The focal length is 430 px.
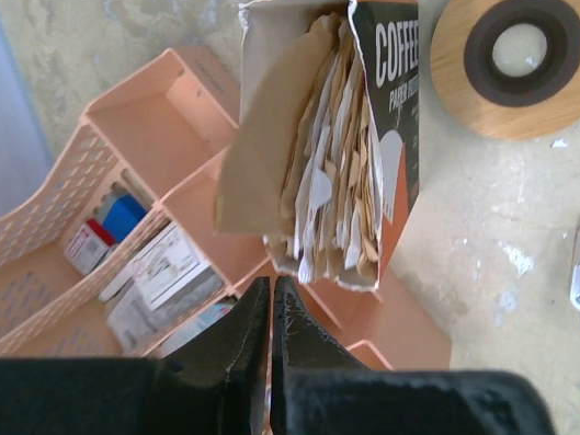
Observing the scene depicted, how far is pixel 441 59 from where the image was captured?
0.832ft

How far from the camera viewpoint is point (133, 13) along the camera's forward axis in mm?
356

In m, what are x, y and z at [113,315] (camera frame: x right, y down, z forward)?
(-0.201, 0.111, 0.487)

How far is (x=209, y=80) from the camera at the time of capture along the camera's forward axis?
0.318m

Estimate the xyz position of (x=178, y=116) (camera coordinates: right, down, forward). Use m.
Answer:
(-0.096, -0.087, 0.369)

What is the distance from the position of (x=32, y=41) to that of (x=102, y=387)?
0.484 m

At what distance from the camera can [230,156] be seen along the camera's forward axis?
156mm

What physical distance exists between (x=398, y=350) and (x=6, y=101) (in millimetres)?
468

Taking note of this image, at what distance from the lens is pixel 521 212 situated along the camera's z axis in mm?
293

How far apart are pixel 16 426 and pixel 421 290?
0.346 m

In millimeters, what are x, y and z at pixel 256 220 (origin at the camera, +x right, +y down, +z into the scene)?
(-14, 1, 178)

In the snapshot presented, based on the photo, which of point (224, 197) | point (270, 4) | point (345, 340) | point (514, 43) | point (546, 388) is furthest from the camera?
point (546, 388)

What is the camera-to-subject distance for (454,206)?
1.019ft

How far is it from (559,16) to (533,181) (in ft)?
0.342

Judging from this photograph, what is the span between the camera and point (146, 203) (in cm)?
43.2

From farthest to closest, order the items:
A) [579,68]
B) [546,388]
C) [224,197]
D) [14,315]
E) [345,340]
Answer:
[14,315] → [546,388] → [345,340] → [579,68] → [224,197]

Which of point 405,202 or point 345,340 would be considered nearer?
point 405,202

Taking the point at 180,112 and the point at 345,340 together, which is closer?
the point at 345,340

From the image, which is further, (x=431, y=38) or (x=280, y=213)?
(x=431, y=38)

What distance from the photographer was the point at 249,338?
0.092m

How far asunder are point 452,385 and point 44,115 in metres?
0.509

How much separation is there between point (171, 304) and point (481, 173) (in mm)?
304

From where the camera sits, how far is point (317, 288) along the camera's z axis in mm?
319
